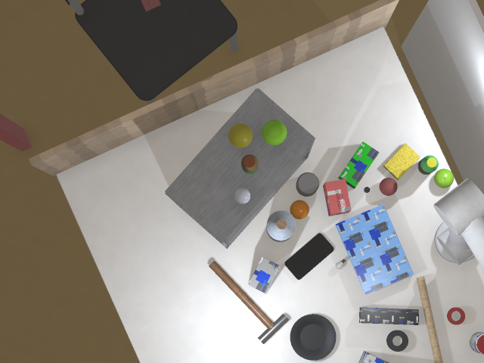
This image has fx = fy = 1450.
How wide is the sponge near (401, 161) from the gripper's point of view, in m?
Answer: Side to side, the width of the sponge near (401, 161) is about 0.06m.
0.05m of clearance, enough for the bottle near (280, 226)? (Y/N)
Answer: N.
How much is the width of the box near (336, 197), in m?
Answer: The estimated width of the box near (336, 197) is 0.07m.
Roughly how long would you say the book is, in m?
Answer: The real-world length of the book comes to approximately 0.24m.
